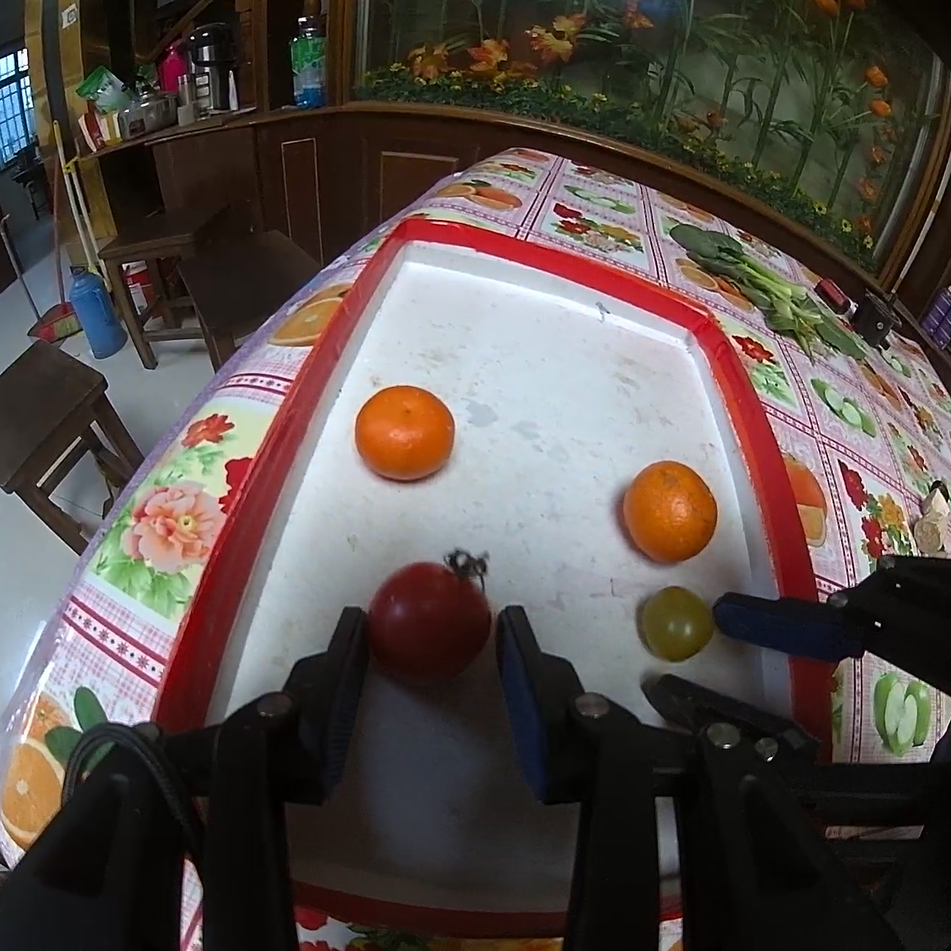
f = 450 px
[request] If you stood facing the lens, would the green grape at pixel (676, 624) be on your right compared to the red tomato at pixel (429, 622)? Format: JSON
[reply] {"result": "no"}
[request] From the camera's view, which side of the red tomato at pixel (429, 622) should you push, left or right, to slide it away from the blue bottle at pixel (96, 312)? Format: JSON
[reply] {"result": "left"}
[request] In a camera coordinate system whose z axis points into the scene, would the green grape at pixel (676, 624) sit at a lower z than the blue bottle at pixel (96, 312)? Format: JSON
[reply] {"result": "yes"}
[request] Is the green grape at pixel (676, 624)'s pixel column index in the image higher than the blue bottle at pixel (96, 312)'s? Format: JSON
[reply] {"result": "yes"}
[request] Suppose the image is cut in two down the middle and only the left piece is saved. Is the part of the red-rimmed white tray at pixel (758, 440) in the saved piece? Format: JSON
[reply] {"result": "no"}
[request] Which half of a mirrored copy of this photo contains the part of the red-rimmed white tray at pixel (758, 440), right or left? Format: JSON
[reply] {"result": "left"}
